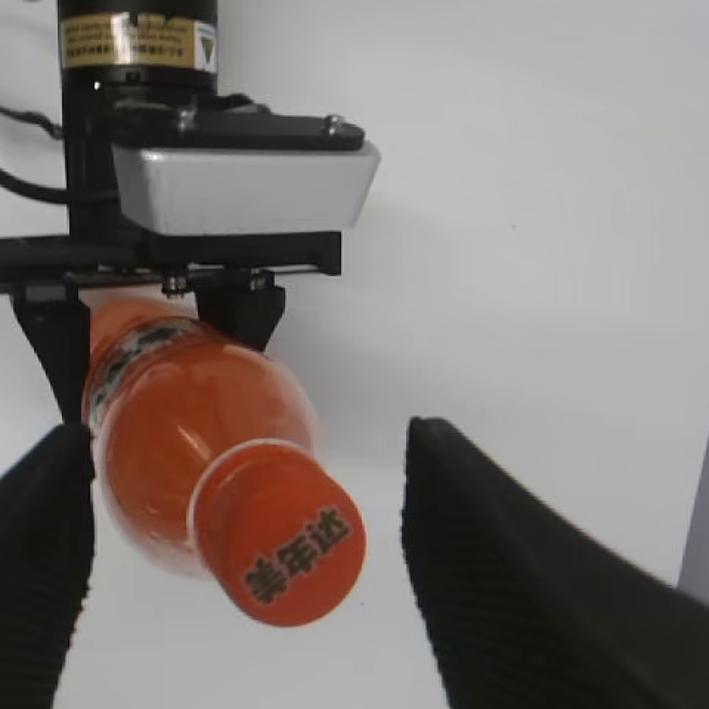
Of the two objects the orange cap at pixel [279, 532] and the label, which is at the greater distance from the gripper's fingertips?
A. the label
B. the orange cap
A
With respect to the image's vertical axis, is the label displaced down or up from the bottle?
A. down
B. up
B
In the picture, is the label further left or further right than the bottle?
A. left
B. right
A
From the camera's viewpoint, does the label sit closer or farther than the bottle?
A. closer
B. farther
B
